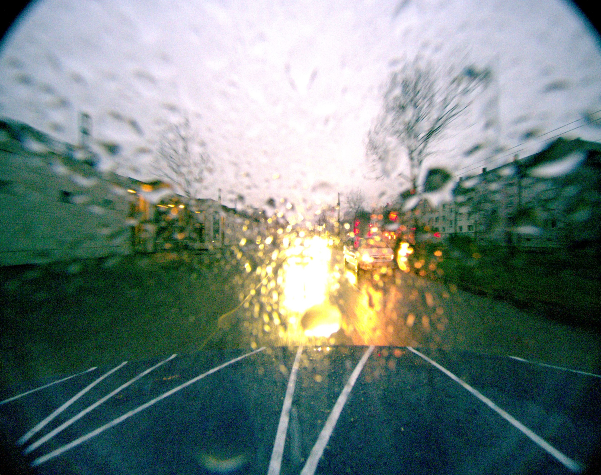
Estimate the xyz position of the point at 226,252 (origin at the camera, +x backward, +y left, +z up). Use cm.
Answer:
(-2064, 737, -128)

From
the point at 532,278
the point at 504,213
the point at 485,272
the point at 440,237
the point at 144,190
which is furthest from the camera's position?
the point at 440,237

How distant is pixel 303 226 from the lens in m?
14.9

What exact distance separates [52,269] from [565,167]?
5473cm

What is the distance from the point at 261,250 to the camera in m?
24.9

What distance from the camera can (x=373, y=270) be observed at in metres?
9.20

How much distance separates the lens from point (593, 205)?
3050 cm

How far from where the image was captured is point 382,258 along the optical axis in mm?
9226

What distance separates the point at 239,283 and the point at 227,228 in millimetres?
28129

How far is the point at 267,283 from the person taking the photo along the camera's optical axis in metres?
8.03

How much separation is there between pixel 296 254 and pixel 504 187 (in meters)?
46.6

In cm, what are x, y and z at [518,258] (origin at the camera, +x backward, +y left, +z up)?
(-1431, -1473, -125)

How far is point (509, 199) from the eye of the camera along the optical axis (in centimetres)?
3870

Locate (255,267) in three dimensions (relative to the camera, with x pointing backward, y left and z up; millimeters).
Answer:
(-12018, 2644, -1541)

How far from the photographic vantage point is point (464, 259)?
45.3 feet

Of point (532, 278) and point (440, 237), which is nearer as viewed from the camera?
point (532, 278)

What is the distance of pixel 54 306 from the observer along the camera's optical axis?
193 inches

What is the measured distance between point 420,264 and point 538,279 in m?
3.85

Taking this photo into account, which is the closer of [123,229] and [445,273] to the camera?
[445,273]

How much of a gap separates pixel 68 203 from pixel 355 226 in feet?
72.5

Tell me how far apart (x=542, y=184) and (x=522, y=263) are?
116 feet

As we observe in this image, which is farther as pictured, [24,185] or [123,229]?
[123,229]

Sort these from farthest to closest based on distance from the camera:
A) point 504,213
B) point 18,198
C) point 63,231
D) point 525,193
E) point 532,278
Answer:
point 504,213 > point 525,193 > point 63,231 > point 18,198 > point 532,278
